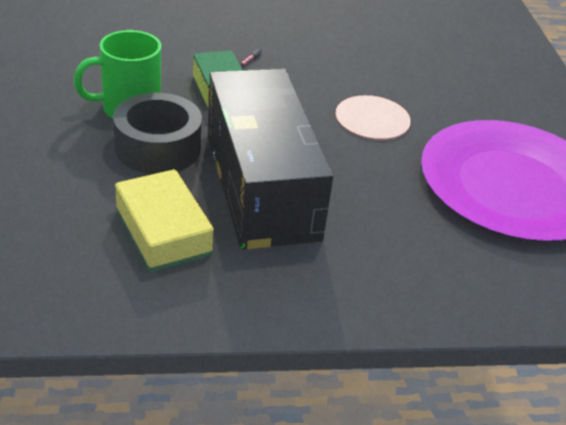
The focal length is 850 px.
[INFO] sensor-to-sponge at pixel (163, 220) distance: 36.0 inches.
[INFO] the coaster at pixel (372, 118) range from camera: 45.8 inches.
[INFO] distance from camera to the point at (386, 109): 46.6 inches.
[INFO] which nearer the point at (477, 284) vs the plate at pixel (518, 180): The point at (477, 284).
[INFO] nearer to lens (the point at (241, 133) / the point at (470, 150)): The point at (241, 133).
[INFO] the point at (322, 80)-the point at (126, 186) closer to camera: The point at (126, 186).
